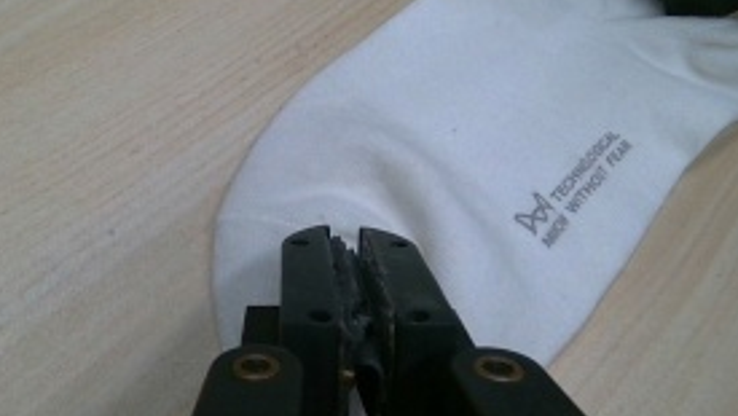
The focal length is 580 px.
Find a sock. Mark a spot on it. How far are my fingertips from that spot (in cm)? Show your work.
Where the fingertips would meet: at (345, 288), depth ≈ 11.4 cm
Sock: at (495, 135), depth ≈ 14.2 cm
Ahead = object depth - fingertip depth = 14.2 - 11.4 = 2.8 cm
Right of the fingertips ≈ 3.9 cm
Down from the fingertips ≈ -3.5 cm
Total distance = √(ahead² + right² + down²) = √(2.8² + 3.9² + (-3.5)²) = 5.9 cm
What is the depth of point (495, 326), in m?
0.122
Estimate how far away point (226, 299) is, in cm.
11.3
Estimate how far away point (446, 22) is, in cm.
15.2
